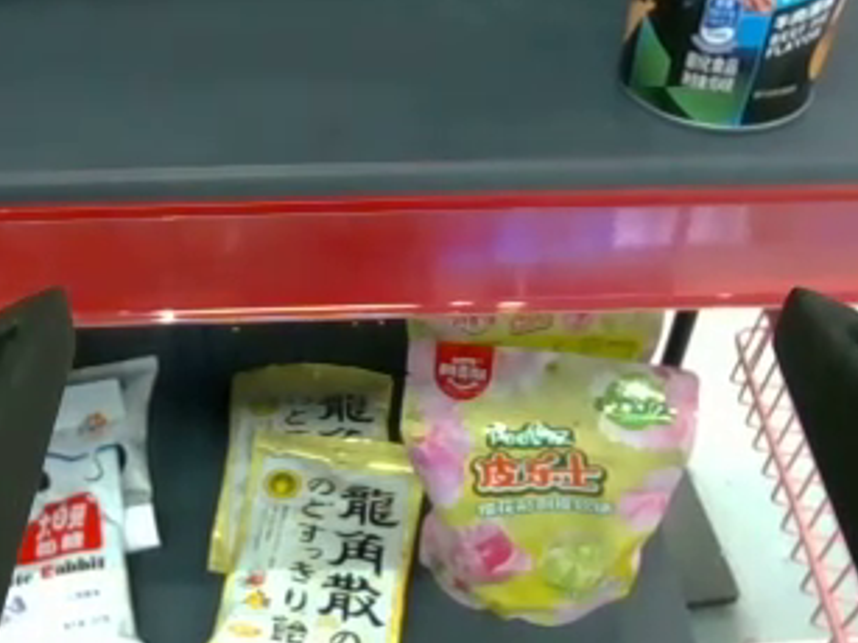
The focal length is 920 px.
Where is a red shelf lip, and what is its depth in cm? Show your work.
Position in the image: (157, 264)
Opposite edges: (241, 203), (244, 321)
Size in pixels = √((244 − 241)² + (321 − 203)²) = 118 px
Actual size ≈ 3.9 cm
Depth = focal length × actual size / size in pixels = 920 × 3.9 / 118 = 30.4 cm
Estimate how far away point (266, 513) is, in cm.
67.3
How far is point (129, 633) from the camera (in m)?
0.632
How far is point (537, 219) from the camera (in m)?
0.295
